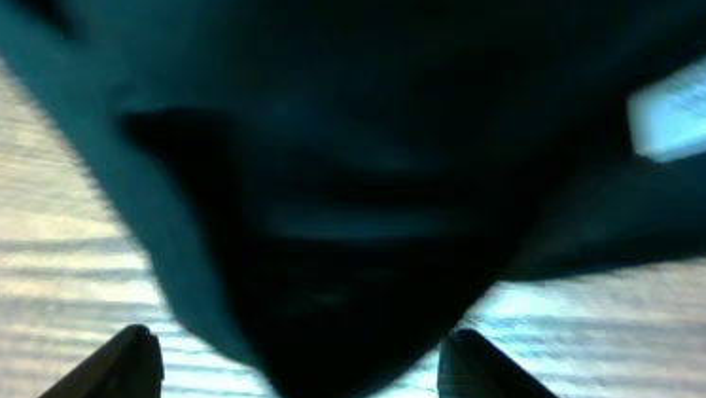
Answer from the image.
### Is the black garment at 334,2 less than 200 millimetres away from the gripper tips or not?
yes

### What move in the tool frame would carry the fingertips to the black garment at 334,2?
9 millimetres right, 37 millimetres up, 85 millimetres forward

